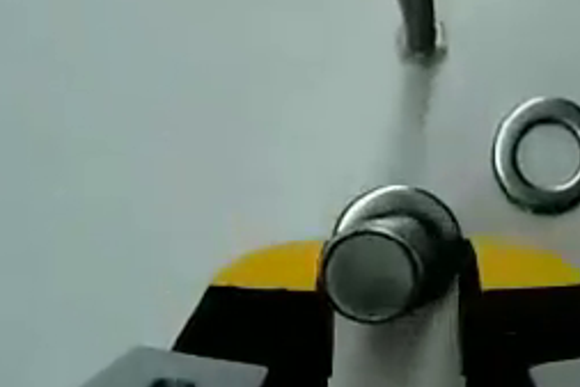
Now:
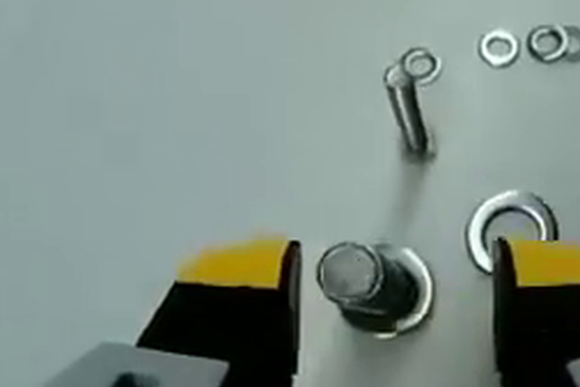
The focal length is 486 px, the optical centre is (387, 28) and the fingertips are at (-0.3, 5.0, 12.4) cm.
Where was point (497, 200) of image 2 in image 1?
[528, 109]
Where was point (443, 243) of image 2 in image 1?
[465, 166]
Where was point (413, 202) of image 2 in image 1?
[423, 113]
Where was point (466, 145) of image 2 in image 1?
[483, 34]
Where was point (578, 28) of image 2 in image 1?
out of view
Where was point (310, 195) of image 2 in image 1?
[314, 118]
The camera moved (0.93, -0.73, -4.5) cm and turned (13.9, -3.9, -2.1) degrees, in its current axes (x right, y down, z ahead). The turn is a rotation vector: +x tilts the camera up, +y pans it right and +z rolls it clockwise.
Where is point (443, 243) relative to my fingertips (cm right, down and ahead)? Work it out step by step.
Match in image 1: (465, 166)
Lens distortion: too large to triangulate
Depth by eye ≈ 17.6 cm
Right of the camera ≈ 2.2 cm
Down from the camera ≈ 8.4 cm
Offset = (right, down, depth) − fingertips = (2.2, 8.4, 17.6) − (-0.3, 5.0, 12.4) = (2.5, 3.4, 5.2) cm
Between the fingers? no
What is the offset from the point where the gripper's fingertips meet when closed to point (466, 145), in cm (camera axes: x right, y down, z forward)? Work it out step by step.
Match in image 1: (483, 34)
Lens distortion: small
Corrected for the turn = (483, 34) rotated by (-13.9, 3.9, 2.1) degrees = (519, 160)
Disparity in x = 519 − 466 = 53 px
Pixels from centre = 519 − 387 = 132 px
Depth = (focal length × move right − pixels from centre × move ahead) / disparity = (486 × 0.93 − 132 × (-4.5)) / 53 = (451.98 − (-594)) / 53 = 1045.98 / 53 = 19.7 cm
Right of the camera ≈ 3.3 cm
Down from the camera ≈ 4.9 cm
Offset = (right, down, depth) − fingertips = (3.3, 4.9, 19.7) − (-0.3, 5.0, 12.4) = (3.6, -0.1, 7.3) cm
Between the fingers? no
